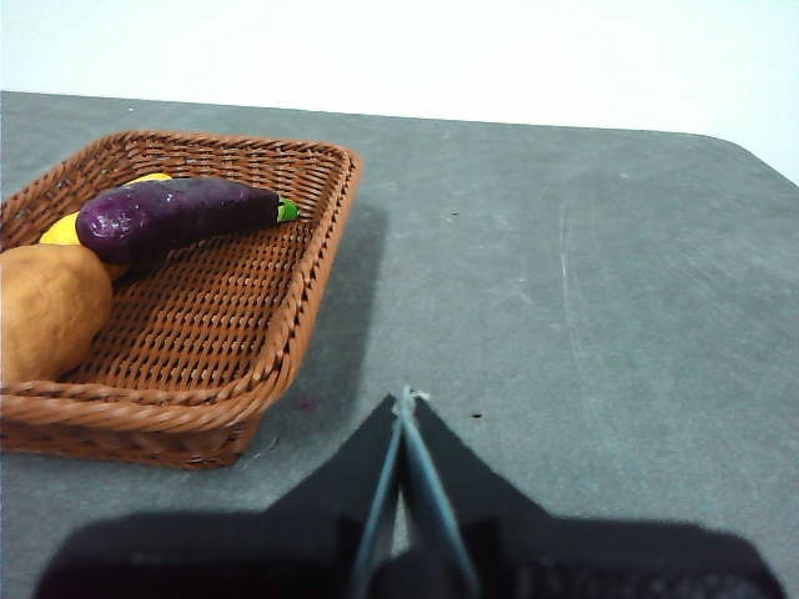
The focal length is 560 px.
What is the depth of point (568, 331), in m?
0.345
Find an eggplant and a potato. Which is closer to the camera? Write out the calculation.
Eggplant: pixel (137, 221), depth ≈ 28.3 cm
Potato: pixel (56, 286), depth ≈ 24.2 cm
Depths: 24.2 < 28.3
Answer: potato
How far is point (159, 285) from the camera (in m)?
0.331
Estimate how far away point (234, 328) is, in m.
0.301
